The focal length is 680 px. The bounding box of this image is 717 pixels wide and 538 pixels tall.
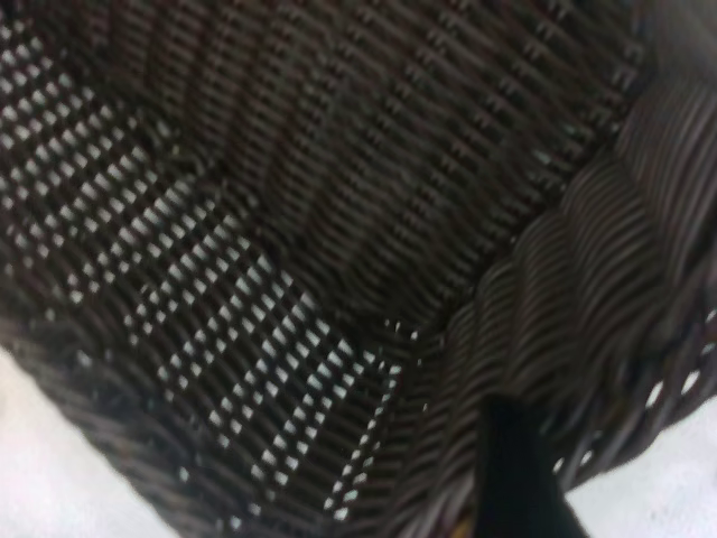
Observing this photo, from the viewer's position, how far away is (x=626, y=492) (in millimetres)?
230

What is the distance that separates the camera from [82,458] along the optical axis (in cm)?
40.5

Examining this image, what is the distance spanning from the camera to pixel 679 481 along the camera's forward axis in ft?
0.720

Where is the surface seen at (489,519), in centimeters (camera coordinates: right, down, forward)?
(1.7, 3.1, 8.7)

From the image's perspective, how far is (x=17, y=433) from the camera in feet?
1.417

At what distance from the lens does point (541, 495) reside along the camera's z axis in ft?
0.301

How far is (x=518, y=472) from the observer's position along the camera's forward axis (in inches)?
3.84

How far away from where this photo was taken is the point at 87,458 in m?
0.402

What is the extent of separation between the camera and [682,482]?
219mm

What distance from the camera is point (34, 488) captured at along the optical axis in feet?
1.468

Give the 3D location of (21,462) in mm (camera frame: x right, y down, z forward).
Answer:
(-213, 121, 443)
